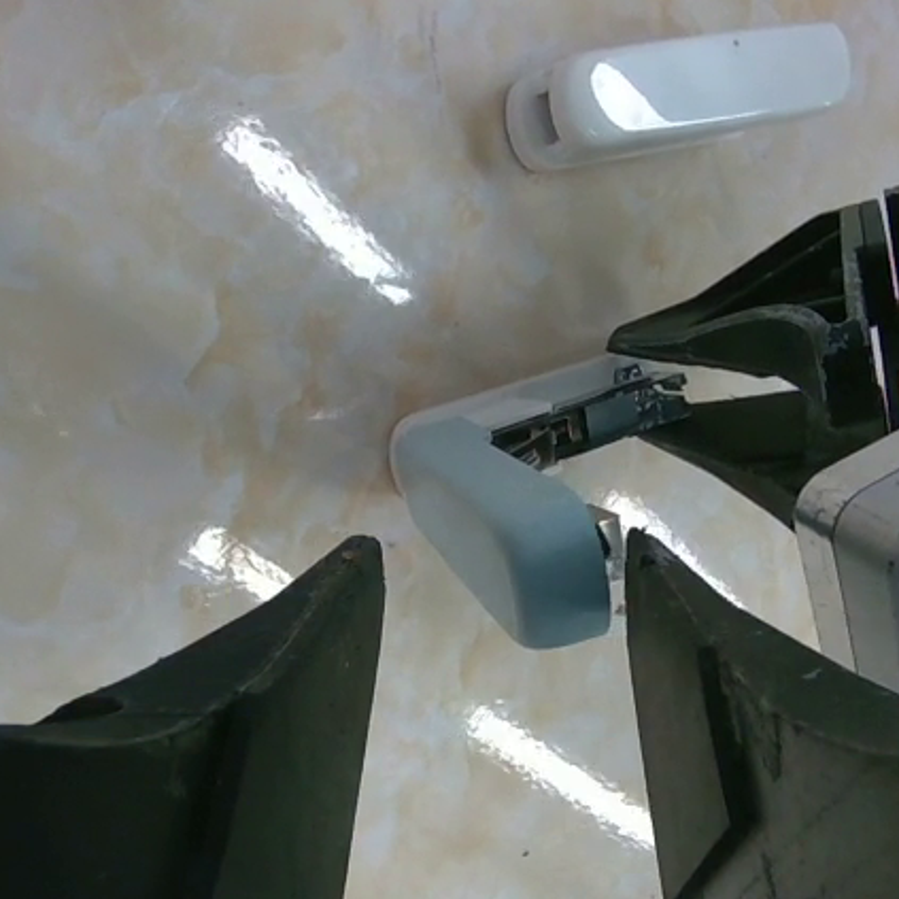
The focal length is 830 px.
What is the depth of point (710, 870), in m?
0.083
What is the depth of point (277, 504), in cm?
23.2
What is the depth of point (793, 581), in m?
0.362
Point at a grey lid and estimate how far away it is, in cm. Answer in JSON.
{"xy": [487, 513], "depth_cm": 16.0}
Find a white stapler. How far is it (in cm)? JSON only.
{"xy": [679, 92], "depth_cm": 24.1}
